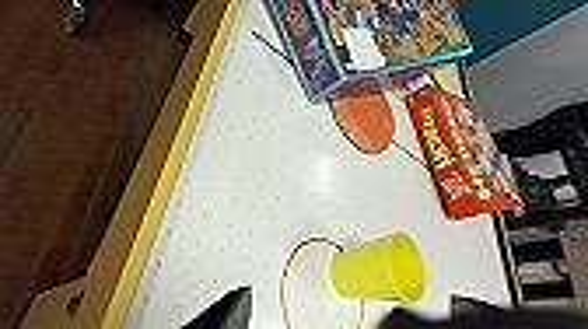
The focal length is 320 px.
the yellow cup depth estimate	12.4 inches.
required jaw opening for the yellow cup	2.3 inches.
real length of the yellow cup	3.8 inches.
